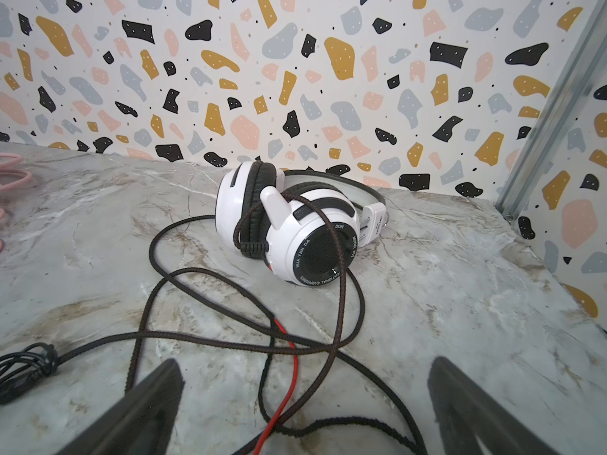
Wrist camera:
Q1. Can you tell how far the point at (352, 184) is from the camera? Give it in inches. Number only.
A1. 15.7

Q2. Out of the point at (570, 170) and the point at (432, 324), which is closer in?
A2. point at (432, 324)

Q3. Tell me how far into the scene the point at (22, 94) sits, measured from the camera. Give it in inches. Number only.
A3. 20.3

